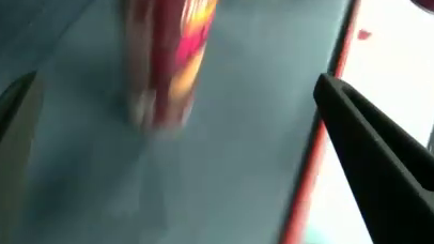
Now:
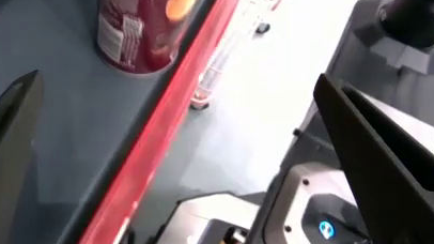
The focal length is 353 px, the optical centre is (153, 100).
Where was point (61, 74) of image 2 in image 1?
[204, 225]
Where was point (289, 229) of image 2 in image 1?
out of view
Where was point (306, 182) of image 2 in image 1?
out of view
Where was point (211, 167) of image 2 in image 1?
hidden
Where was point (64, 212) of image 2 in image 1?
out of view
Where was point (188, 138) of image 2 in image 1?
hidden
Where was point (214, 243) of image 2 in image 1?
out of view
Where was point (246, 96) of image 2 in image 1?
hidden
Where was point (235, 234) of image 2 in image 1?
out of view
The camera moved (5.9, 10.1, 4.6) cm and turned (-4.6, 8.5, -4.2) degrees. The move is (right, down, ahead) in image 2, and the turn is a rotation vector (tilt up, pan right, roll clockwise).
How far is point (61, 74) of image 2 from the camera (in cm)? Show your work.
Match in image 1: (204, 225)
Lens distortion: small
Without the rotation = (204, 225) rotated by (4.6, -8.5, 4.2) degrees = (143, 194)
Disparity in y = 194 − 74 = 120 px
Pixels from centre = 194 − 100 = 94 px
Depth = (focal length × move down − pixels from centre × move ahead) ÷ disparity = (353 × 10.1 − 94 × 4.6) ÷ 120 = (3565.3 − 432.4) ÷ 120 = 3132.9 ÷ 120 = 26.1 cm
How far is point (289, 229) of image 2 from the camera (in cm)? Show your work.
Match in image 1: out of view, so can't triangulate
Depth ≈ 37.0 cm
